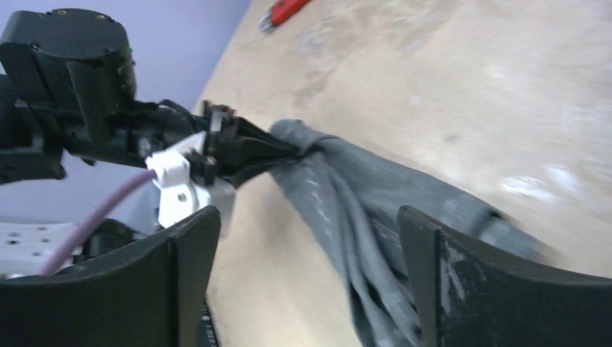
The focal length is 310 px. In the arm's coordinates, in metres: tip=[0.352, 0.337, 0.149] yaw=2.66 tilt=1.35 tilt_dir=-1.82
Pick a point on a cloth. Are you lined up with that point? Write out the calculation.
Cloth: at (347, 188)
Where the gripper would land if lowered straight down: (435, 242)
Error right in the image ≈ -0.067 m
Error up in the image ≈ 0.055 m
Image right, in the arm's axes = (cos(yaw), sin(yaw)) = (cos(2.66), sin(2.66)) = (-0.886, 0.463)
Image up, in the arm's axes = (-sin(yaw), cos(yaw)) = (-0.463, -0.886)
Move = error right × image right + error up × image up = -0.067 × (-0.886, 0.463) + 0.055 × (-0.463, -0.886) = (0.034, -0.080) m
Target = tip + move = (0.352, 0.337) + (0.034, -0.080) = (0.386, 0.257) m
Distance to move = √(0.034² + (-0.080)²) = 0.087 m
Lined up (within 0.02 m)? 0.087 ≥ 0.02, so no
